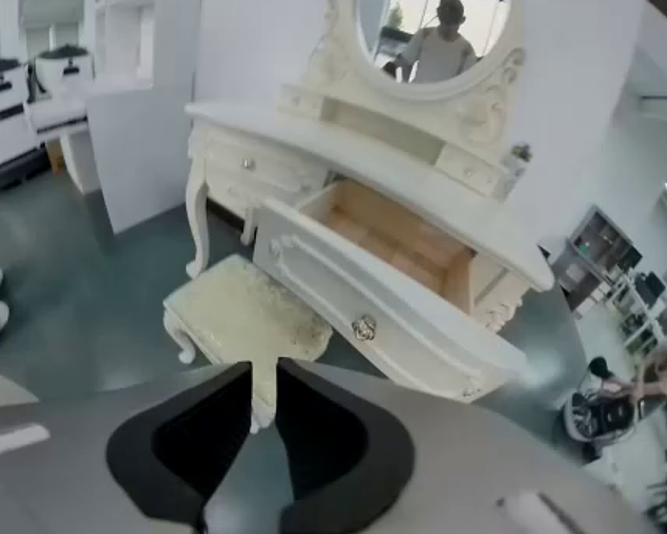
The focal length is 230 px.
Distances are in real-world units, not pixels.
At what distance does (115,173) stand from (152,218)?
1.370 ft

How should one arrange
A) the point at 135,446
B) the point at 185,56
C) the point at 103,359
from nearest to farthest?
the point at 135,446, the point at 103,359, the point at 185,56

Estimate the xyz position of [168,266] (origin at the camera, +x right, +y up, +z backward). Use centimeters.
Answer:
(-83.8, -0.7, -100.9)

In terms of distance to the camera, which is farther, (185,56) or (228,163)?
(185,56)

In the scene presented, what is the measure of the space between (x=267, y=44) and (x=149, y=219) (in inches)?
46.94

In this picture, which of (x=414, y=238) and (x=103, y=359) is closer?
(x=414, y=238)

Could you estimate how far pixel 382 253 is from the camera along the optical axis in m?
0.476

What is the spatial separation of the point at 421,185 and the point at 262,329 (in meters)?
0.439

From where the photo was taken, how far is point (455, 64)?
0.539 metres

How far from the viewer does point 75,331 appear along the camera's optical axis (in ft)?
1.990

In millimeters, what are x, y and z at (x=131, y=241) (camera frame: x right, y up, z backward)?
(-1129, 132, -1003)

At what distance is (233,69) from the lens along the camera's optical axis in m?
0.771

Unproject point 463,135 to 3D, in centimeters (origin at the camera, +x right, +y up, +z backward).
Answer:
(39.6, 36.7, -62.1)

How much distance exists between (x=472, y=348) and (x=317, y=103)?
72.8cm

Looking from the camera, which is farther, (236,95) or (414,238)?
(236,95)

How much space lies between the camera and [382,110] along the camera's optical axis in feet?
2.055

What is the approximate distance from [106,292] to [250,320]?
91.0 centimetres

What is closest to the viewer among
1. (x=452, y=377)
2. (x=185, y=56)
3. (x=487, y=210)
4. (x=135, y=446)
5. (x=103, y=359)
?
(x=135, y=446)

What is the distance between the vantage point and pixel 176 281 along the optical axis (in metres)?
0.976

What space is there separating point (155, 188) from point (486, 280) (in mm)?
1535

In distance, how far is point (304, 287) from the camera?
311 mm

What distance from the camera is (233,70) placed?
30.56 inches

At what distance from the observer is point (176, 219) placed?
4.038ft
